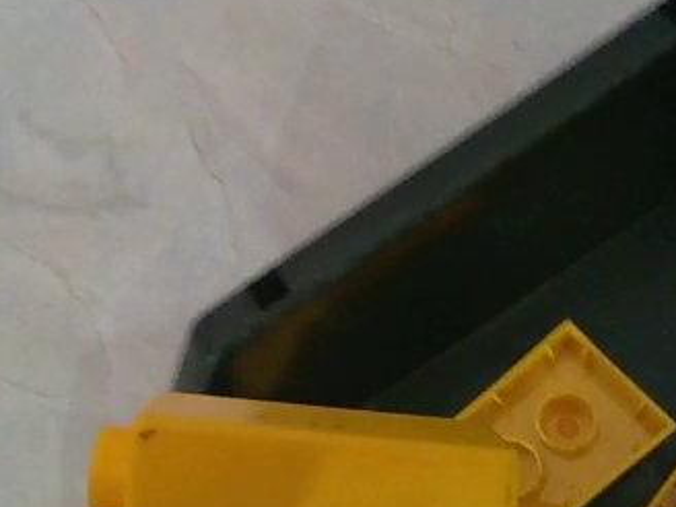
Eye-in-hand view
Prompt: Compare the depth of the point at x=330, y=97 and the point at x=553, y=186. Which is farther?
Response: The point at x=330, y=97

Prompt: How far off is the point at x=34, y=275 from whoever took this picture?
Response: 26.5 centimetres

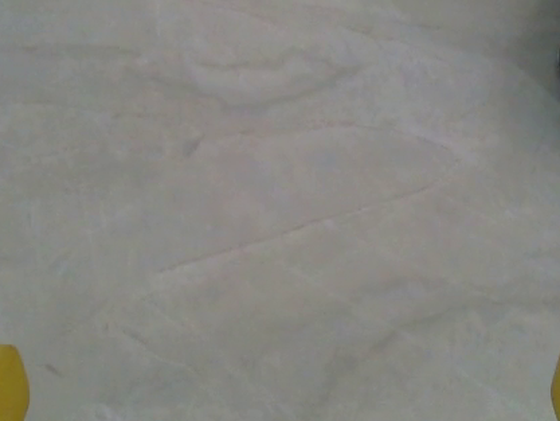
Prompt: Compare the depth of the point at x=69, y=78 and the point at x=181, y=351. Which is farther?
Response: The point at x=69, y=78

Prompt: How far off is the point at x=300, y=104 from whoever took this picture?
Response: 21.3 centimetres

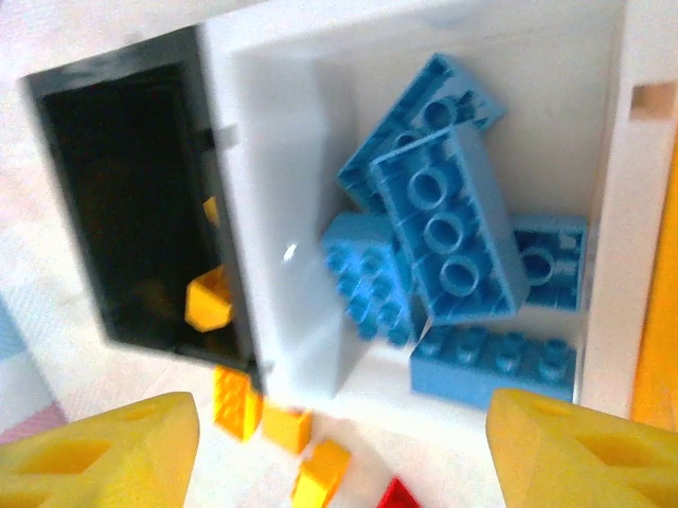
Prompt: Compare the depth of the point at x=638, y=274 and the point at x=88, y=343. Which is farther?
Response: The point at x=88, y=343

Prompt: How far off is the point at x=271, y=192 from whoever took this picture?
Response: 14.6 centimetres

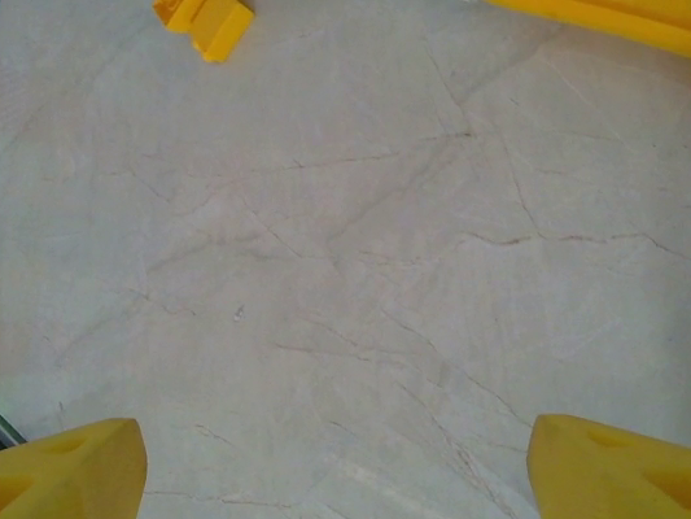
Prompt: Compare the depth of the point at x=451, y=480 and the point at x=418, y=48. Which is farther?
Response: The point at x=418, y=48

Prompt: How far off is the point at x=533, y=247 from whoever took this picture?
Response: 20.8 centimetres

